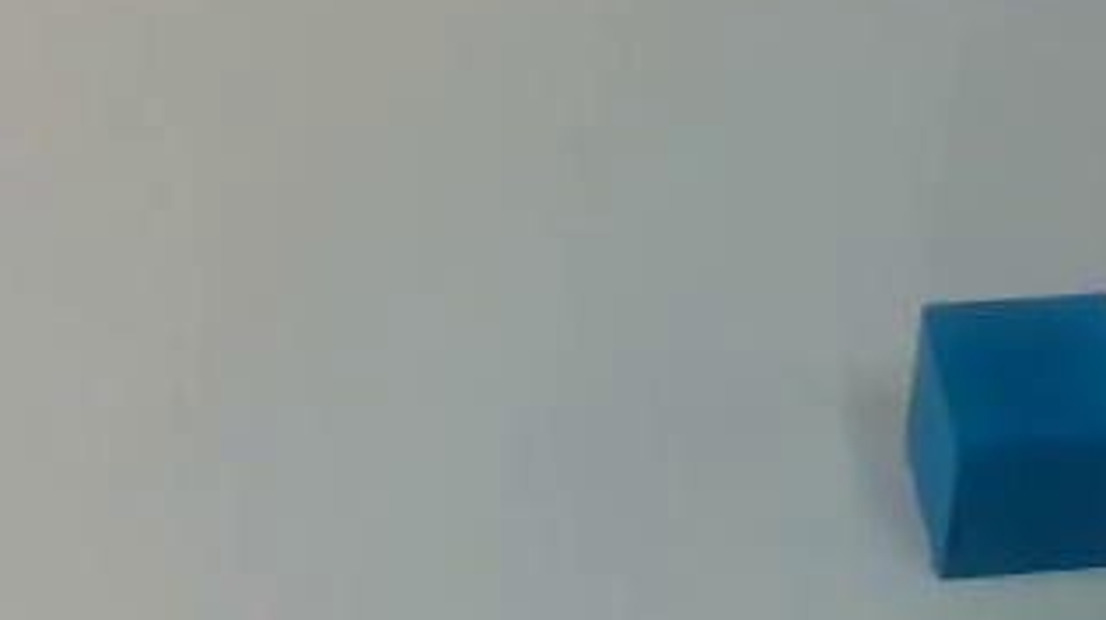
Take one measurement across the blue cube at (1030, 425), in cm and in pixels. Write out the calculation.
Real size ~ 6.7 cm
Opposite edges: (1023, 300), (1040, 573)
Apparent size = sqrt((1040 - 1023)**2 + (573 - 300)**2) = 274 px
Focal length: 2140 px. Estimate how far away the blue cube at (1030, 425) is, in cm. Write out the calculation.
Distance from the camera = focal length * real size / apparent size = 2140 * 6.7 / 274 = 52.3 cm
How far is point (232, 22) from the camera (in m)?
0.668
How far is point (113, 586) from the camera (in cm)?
51.9
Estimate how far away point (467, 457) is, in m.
0.553
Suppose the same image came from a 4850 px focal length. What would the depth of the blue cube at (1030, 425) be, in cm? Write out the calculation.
Distance from the camera = focal length * real size / apparent size = 4850 * 6.7 / 274 = 118.6 cm
